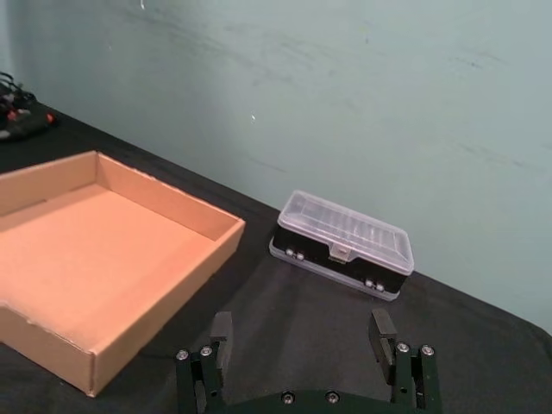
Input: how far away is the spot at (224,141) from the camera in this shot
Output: Its depth is about 78.7 cm.
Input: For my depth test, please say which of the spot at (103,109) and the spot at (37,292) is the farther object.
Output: The spot at (103,109).
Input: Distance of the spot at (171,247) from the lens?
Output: Roughly 34.6 cm.
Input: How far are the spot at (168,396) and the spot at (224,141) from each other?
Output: Somewhere around 63.3 cm.
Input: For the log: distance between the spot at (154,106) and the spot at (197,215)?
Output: It's about 55.5 cm.
